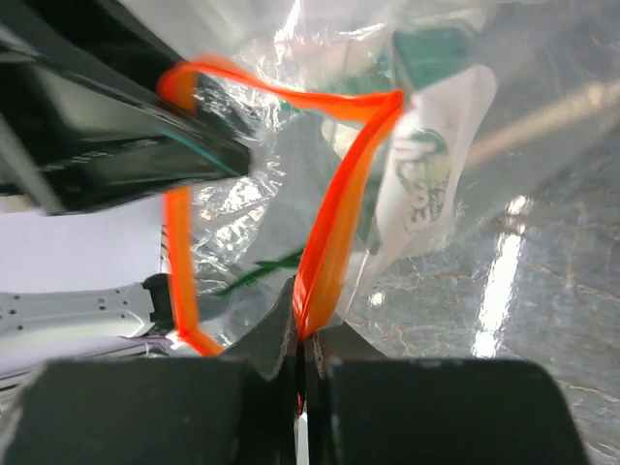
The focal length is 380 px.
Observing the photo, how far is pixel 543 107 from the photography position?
0.268m

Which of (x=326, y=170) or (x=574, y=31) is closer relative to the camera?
(x=574, y=31)

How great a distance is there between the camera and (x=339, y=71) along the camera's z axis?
0.391 meters

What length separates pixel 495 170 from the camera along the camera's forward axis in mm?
297

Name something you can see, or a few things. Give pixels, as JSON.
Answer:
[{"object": "orange zipper", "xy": [340, 223]}]

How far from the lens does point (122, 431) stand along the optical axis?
3.1 cm

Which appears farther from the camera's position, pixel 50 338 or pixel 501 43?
pixel 50 338

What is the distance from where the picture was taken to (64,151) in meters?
0.147

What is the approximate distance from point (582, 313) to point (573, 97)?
148 millimetres

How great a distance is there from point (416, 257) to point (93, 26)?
11.73 inches

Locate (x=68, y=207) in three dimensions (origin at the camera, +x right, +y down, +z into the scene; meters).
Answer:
(-0.099, -0.011, 0.155)

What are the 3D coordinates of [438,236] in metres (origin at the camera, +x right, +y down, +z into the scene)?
(0.116, 0.003, 0.338)

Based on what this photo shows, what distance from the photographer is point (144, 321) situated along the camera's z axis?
1.632 ft

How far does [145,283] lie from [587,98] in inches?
20.54

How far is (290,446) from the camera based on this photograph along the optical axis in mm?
71

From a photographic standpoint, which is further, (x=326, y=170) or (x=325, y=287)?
(x=326, y=170)

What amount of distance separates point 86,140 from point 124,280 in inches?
30.29

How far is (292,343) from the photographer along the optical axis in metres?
0.087
